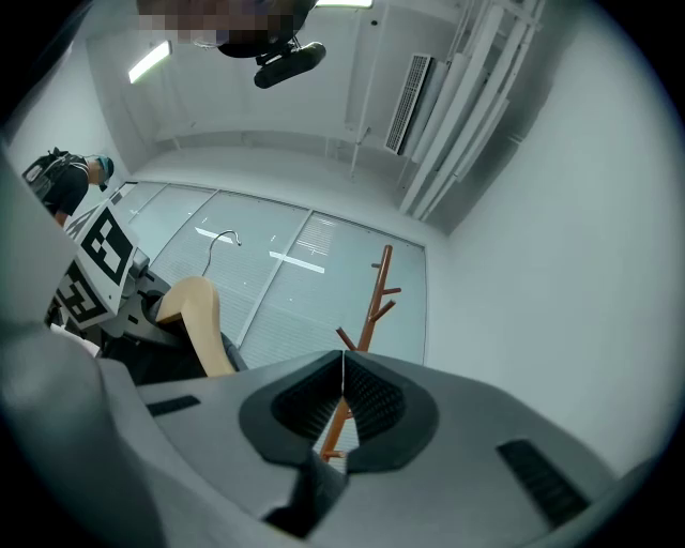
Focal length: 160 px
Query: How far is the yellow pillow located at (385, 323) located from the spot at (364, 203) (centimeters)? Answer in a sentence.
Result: I don't see a yellow pillow.
Query: For this image, determine the depth of the spot at (218, 154). Answer in centimeters. Tell me briefly.
Result: Close to 146.4 centimeters.
Query: Say which is nearer to the lens: the spot at (232, 224) or the spot at (292, 174). Answer in a sentence.
Result: That would be the spot at (232, 224).
Query: what is distance of the coat rack located at (373, 314) to the camera
Answer in centimeters. Answer in a sentence.
Result: It's 37.6 centimeters away.
